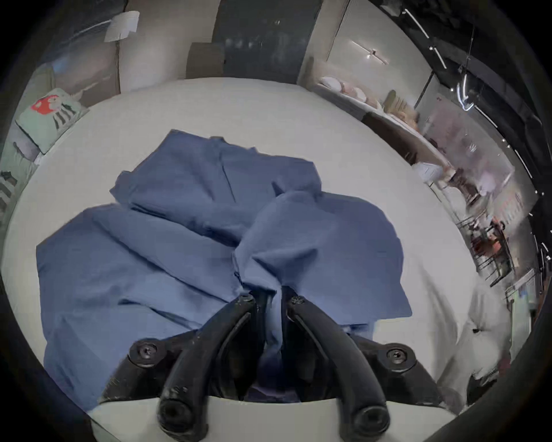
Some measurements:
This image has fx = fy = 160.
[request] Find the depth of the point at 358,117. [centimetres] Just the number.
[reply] 145.3
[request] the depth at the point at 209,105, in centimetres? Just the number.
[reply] 34.2
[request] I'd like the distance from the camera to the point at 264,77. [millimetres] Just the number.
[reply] 1924
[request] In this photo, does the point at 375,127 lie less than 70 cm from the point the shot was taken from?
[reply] no
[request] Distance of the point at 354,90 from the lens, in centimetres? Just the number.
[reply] 193.2
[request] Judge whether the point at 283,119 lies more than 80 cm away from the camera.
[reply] no
